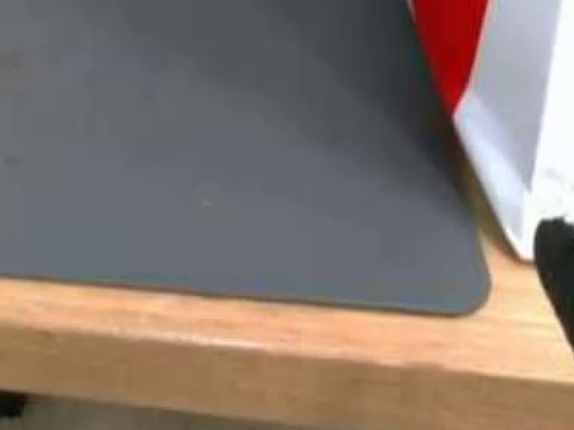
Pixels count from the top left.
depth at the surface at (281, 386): 239 mm
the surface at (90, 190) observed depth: 274 mm
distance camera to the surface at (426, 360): 238 mm
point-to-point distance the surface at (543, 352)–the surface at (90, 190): 172 mm
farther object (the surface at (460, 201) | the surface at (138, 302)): the surface at (460, 201)
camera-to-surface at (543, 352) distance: 244 mm
